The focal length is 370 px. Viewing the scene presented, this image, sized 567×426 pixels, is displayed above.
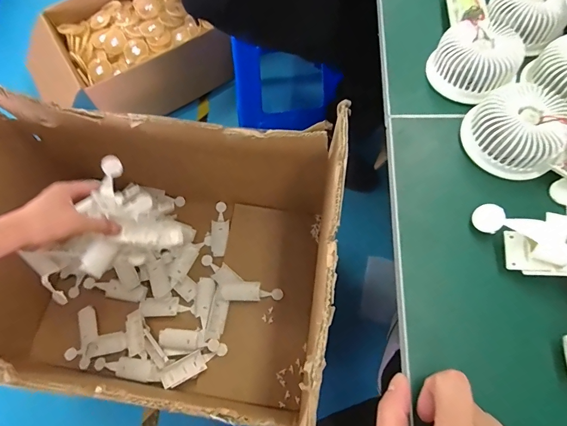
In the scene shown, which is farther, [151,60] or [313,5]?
[151,60]

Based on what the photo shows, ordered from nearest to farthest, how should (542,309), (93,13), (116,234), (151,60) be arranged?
(542,309), (116,234), (151,60), (93,13)

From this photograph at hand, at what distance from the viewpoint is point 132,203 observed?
1.775 feet

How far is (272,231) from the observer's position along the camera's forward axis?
0.848 metres

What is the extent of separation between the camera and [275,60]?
1.249 m

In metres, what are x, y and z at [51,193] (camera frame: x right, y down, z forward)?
(-0.309, -0.026, 0.491)

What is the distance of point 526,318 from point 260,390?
1.834 ft

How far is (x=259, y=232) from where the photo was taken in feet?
2.806

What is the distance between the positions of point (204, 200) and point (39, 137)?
36.2 centimetres

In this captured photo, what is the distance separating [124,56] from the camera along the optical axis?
1203 millimetres

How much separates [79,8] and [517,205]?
1484mm

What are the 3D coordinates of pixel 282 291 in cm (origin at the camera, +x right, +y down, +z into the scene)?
(-0.2, 16.9, 80.0)

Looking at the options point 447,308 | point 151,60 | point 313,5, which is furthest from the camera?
point 151,60

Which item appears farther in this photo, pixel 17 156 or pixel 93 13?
pixel 93 13

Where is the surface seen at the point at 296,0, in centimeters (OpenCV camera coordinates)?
(2.5, -40.9, 71.3)

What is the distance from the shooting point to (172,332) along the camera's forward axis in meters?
0.771

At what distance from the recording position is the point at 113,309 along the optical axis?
0.807m

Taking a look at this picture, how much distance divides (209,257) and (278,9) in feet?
1.790

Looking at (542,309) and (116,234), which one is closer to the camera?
(542,309)

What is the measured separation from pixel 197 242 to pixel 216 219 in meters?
0.070

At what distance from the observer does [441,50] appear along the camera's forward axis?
1.283 ft

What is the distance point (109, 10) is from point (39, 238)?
1169 millimetres

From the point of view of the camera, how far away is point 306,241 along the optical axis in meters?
0.818
